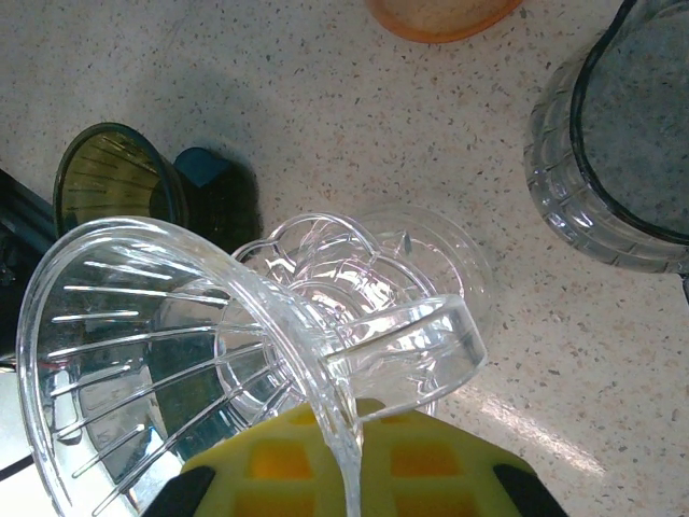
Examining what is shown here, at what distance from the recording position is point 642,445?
208 millimetres

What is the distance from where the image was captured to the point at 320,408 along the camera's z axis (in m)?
0.07

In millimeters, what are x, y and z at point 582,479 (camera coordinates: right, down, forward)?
(126, 116, 222)

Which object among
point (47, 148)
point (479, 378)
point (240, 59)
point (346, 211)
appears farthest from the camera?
point (47, 148)

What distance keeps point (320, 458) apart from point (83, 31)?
42.4 cm

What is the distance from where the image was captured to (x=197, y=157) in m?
0.30

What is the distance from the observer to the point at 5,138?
0.42 metres

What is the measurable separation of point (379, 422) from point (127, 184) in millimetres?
265

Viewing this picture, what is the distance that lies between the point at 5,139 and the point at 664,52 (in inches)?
21.20

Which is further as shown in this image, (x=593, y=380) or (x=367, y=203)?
(x=367, y=203)

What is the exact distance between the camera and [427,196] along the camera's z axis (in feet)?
0.79

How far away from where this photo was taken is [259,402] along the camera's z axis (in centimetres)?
16.5

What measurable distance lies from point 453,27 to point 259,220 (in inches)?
6.59

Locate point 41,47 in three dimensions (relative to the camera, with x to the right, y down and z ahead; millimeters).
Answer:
(-277, -195, 379)

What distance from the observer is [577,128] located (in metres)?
0.12

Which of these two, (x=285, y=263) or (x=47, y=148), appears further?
(x=47, y=148)

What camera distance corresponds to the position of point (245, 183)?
0.29 meters

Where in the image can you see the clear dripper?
[205, 345]
